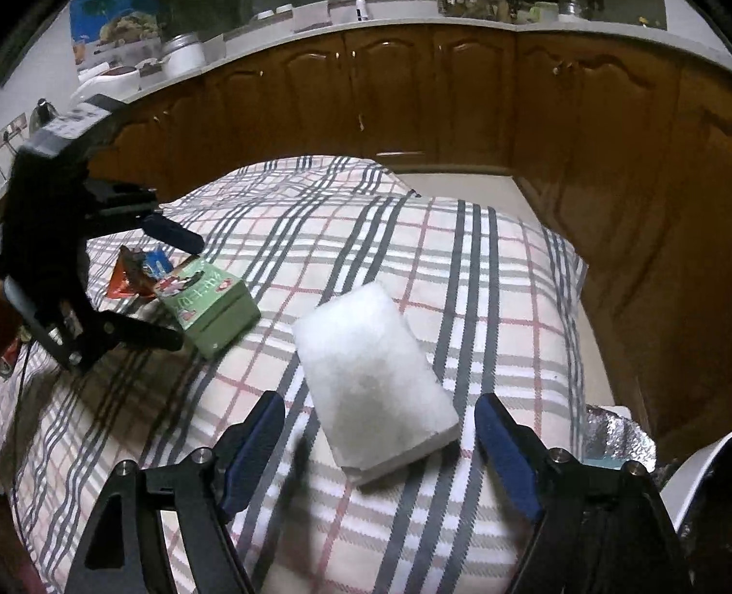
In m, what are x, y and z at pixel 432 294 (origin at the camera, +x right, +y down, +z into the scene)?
(0.040, -0.002, 0.179)

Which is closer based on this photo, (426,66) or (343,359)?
(343,359)

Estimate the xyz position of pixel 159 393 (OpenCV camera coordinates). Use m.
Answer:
(-0.143, 0.063, 0.160)

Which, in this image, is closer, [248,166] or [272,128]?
[248,166]

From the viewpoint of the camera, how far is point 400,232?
22.3cm

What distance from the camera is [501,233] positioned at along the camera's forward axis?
0.678 feet

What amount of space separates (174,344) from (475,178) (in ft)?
4.658

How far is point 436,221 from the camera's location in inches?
8.86

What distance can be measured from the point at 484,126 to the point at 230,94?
3.892 feet

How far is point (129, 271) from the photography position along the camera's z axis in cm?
21.3

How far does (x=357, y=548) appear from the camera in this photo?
0.092 meters

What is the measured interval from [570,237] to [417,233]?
80.3cm

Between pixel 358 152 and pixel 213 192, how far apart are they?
3.057 ft

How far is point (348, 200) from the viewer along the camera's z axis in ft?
0.902

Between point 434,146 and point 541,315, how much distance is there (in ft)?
4.286

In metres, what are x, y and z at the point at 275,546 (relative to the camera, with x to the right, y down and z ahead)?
(-0.042, 0.110, 0.094)

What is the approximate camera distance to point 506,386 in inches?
5.12

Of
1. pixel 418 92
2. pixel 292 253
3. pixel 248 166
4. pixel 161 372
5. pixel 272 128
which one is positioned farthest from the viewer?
pixel 272 128

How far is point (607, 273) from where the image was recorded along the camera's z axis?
56.0 cm

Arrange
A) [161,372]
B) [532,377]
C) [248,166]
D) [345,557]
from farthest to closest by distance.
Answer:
1. [248,166]
2. [161,372]
3. [532,377]
4. [345,557]

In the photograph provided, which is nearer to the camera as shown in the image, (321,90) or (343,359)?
(343,359)

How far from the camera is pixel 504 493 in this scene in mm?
94

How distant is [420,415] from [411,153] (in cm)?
139.0
